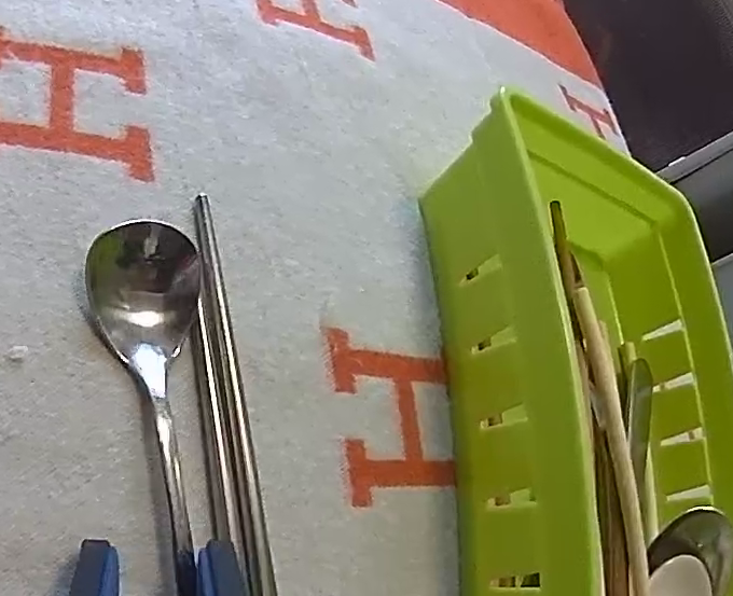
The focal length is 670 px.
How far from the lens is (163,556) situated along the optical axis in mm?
122

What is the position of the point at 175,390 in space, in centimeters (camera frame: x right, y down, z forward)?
(-4.1, 2.0, 13.7)

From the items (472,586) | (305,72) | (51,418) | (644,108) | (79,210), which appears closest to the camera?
(51,418)

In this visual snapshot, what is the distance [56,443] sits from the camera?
11.8 cm

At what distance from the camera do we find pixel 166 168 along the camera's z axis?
159 millimetres

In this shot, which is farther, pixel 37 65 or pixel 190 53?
pixel 190 53

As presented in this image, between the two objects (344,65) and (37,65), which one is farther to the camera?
(344,65)

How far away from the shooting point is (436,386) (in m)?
0.185

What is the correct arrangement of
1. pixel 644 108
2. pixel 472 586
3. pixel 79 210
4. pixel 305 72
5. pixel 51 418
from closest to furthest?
pixel 51 418 < pixel 79 210 < pixel 472 586 < pixel 305 72 < pixel 644 108

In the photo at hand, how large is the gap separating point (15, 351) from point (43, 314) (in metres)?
0.011

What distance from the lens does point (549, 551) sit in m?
0.143

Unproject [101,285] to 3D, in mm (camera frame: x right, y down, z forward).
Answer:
(-55, -3, 131)

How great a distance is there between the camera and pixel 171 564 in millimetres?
123

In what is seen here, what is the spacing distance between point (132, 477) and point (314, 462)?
0.147 ft

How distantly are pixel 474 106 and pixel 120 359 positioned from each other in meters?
0.182

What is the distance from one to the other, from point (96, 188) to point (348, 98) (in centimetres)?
9.6

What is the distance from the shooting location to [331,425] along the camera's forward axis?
0.522 feet

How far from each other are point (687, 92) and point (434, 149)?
0.579m

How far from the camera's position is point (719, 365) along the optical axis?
22.3 centimetres

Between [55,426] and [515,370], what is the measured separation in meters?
0.110

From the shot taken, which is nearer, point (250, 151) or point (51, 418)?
point (51, 418)

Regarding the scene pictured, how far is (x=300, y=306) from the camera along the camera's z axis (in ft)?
0.546

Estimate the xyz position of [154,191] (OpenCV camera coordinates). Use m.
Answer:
(-0.050, -0.027, 0.154)
